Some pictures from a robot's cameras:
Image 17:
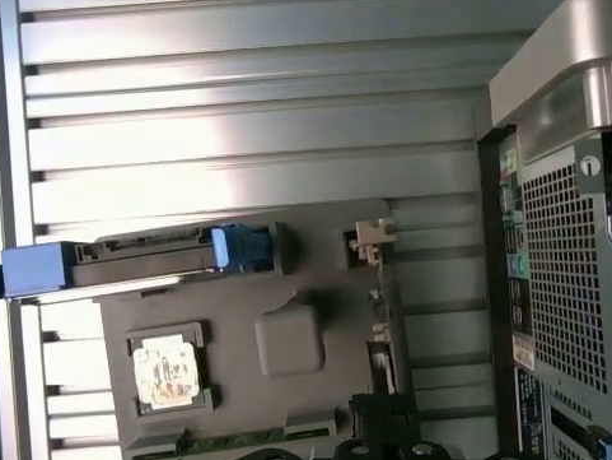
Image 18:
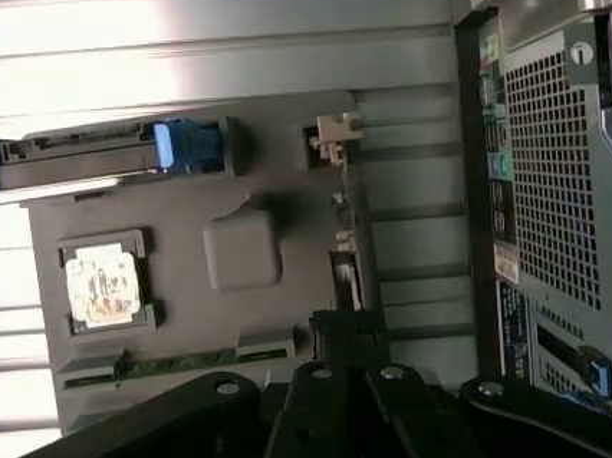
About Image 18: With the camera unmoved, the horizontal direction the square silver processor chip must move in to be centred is right.
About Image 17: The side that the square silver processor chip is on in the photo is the left.
